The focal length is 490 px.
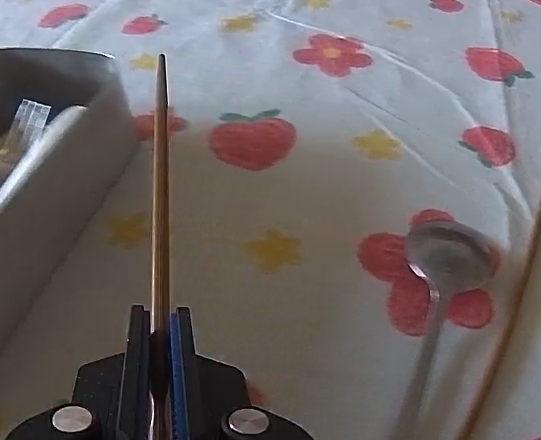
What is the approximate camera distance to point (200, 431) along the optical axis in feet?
0.26

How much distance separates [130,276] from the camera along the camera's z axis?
221 mm

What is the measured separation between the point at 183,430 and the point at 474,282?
0.17 m

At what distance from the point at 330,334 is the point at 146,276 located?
0.286ft

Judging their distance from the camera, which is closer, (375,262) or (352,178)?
(375,262)

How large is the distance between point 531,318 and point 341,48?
227 mm

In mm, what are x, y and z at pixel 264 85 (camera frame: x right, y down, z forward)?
(-2, -87, 314)

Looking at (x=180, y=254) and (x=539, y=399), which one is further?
(x=180, y=254)

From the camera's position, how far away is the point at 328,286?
0.22 metres

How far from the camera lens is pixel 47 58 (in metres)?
0.27

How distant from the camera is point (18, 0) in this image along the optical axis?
1.496ft

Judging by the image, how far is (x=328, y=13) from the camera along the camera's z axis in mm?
379

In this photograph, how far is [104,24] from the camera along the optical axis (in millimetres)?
390

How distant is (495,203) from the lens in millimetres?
244

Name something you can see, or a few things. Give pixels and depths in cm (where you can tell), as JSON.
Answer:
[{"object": "metal spoon", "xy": [442, 270], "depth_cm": 21.6}, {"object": "table", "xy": [362, 110], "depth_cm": 29.3}, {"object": "thin brown chopstick", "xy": [160, 222]}]

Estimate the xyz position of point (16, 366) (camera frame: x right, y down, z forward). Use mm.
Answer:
(-109, 66, 189)

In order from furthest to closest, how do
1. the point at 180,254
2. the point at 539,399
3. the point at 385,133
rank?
the point at 385,133 → the point at 180,254 → the point at 539,399

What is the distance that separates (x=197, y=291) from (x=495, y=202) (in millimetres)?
161
